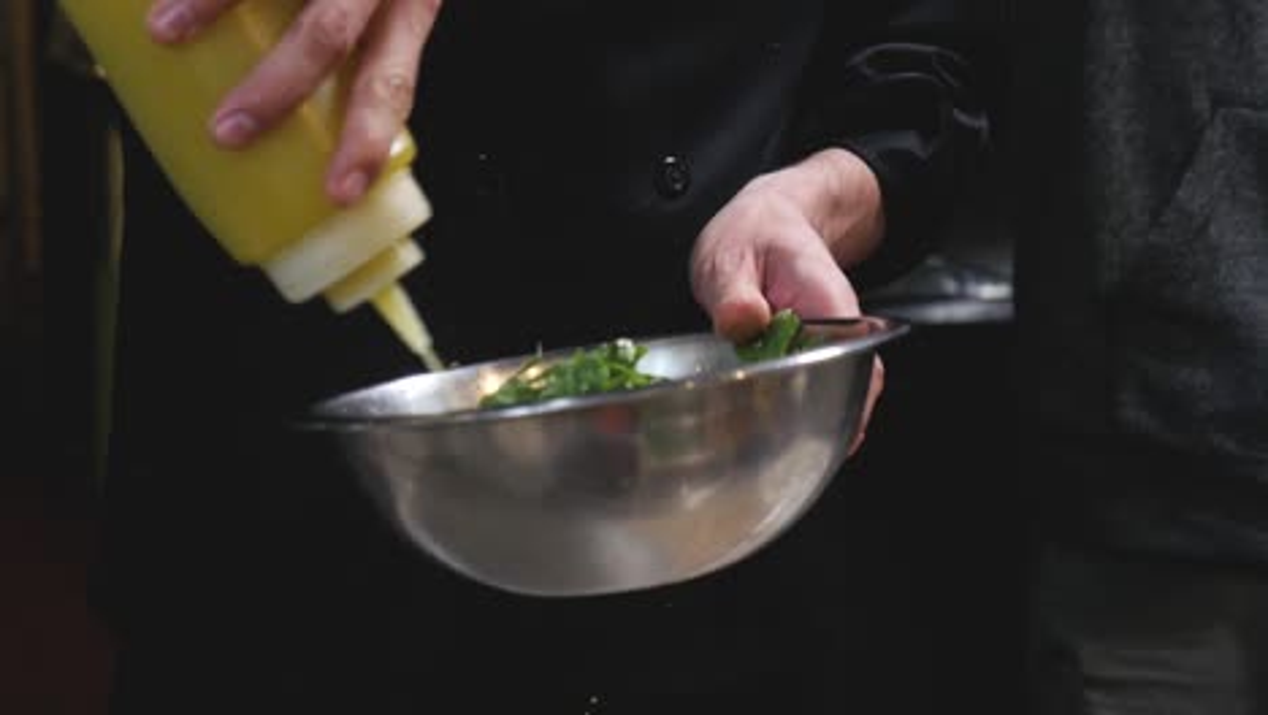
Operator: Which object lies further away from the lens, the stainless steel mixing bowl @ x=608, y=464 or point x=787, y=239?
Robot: Point x=787, y=239.
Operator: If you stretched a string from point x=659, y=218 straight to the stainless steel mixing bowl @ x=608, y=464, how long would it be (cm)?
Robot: Around 34.0 centimetres.
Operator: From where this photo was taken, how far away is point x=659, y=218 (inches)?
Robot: Around 49.1 inches.
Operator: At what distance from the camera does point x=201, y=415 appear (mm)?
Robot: Around 1257 millimetres.
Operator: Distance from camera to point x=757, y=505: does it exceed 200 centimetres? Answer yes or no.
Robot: No.
